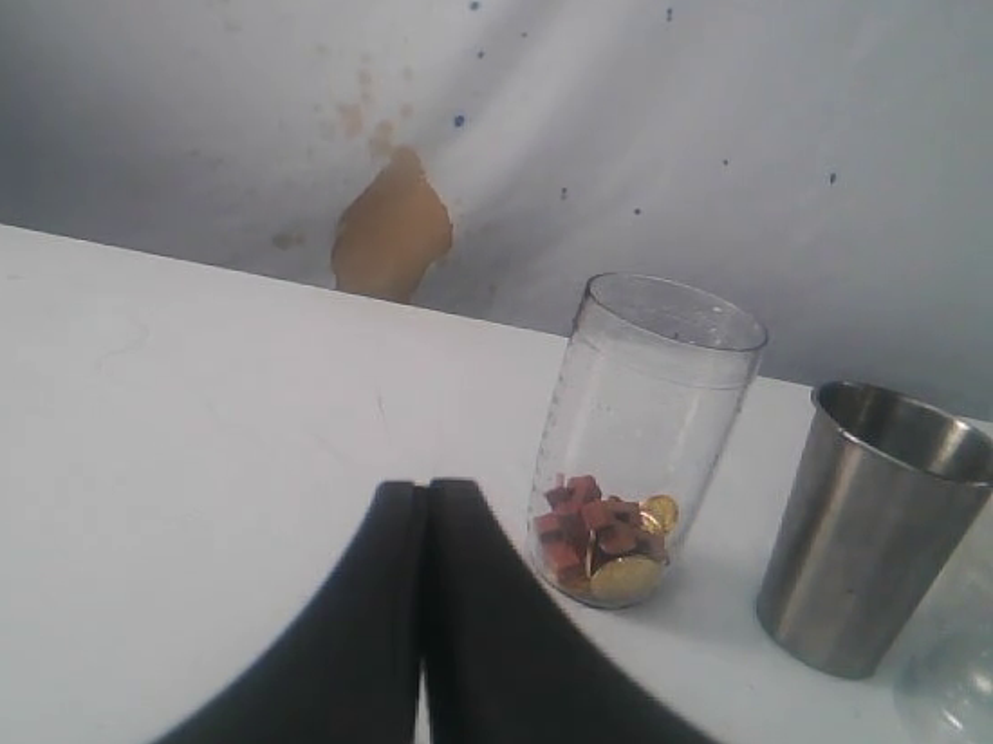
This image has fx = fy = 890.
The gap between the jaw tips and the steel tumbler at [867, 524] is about thirty-five centimetres.
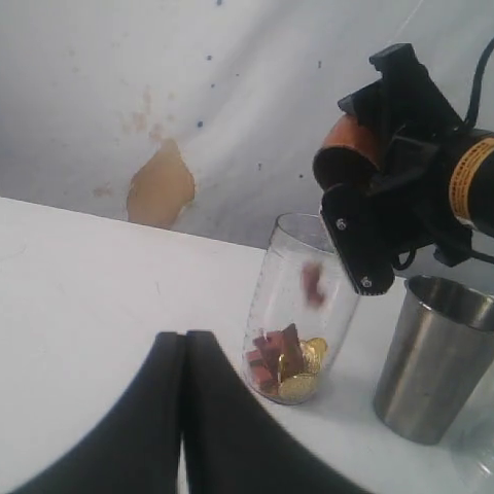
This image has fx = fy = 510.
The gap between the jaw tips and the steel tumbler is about thirty-five centimetres.
